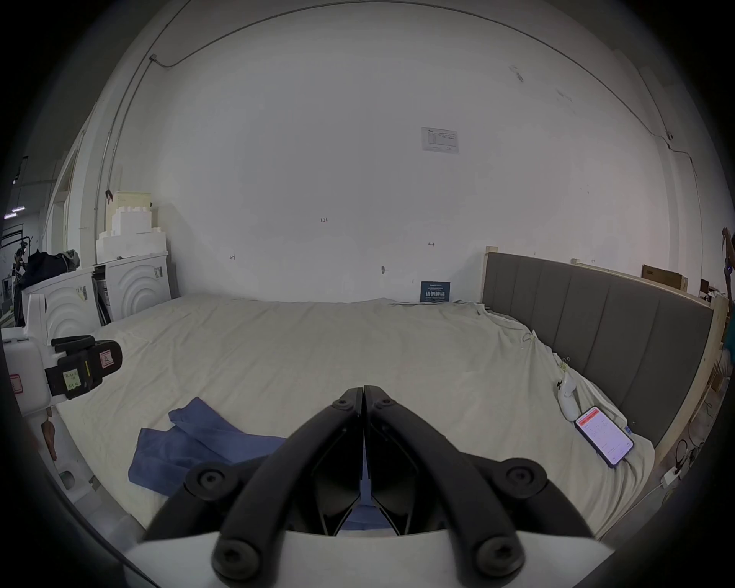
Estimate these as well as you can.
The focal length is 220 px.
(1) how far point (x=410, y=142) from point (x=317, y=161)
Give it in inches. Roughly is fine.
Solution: 22in.
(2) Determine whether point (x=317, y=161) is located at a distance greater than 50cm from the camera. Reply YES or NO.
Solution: YES.
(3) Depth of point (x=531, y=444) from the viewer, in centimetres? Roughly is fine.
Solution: 26cm.
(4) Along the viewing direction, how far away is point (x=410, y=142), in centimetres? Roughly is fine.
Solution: 104cm.
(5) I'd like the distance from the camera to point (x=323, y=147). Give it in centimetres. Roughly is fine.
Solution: 107cm.
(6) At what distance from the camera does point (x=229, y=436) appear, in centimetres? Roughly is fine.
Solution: 30cm.
